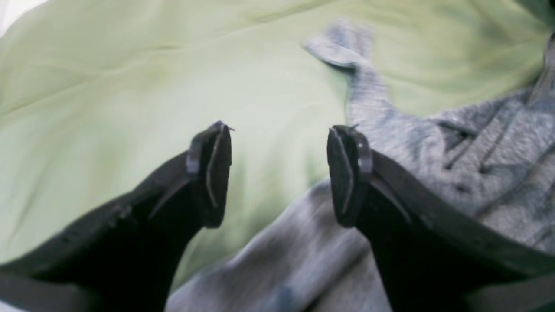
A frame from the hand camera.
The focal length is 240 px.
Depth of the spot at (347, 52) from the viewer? 10.7 inches
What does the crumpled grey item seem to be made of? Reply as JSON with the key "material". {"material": "fabric"}
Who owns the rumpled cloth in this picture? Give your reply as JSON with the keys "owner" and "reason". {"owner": null, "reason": "The photo doesn't show who owns it."}
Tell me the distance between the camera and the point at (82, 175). 8.3 inches
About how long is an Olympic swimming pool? 50 metres
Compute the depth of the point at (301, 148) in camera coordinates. 8.5 inches
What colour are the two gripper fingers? Black
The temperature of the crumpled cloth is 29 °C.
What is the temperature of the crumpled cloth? 29 °C
